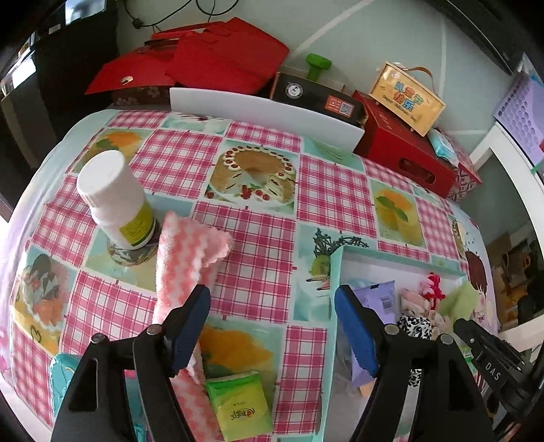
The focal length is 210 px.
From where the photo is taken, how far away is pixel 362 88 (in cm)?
48.6

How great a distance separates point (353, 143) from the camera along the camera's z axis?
1.202 ft

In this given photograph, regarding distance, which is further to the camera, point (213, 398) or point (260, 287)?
point (260, 287)

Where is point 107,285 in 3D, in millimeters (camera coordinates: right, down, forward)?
(-171, 53, 163)

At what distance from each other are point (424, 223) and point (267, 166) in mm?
294

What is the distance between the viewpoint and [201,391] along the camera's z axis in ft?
0.410

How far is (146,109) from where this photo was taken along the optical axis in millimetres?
420

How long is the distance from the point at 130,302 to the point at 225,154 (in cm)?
22.2

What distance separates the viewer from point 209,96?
31.7 cm

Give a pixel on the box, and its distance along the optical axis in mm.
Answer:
(335, 271), 202 mm

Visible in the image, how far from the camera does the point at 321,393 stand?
15.8cm

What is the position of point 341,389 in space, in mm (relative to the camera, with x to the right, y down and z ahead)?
(70, 156, 158)

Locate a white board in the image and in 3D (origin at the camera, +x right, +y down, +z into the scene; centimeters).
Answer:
(265, 115), at (-1.0, -21.8, 34.1)

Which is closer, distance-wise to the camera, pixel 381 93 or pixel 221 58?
pixel 221 58

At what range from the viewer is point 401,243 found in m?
0.267

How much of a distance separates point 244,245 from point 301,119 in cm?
26.8

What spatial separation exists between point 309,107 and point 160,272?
1.158 ft

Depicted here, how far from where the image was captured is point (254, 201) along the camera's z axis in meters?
0.246

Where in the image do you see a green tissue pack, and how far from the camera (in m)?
[237,405], 0.123 m

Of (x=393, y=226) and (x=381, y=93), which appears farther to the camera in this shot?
(x=381, y=93)

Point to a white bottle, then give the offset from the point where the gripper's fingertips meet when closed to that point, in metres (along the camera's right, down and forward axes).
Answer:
[115,197], offset (-0.117, -0.063, -0.007)
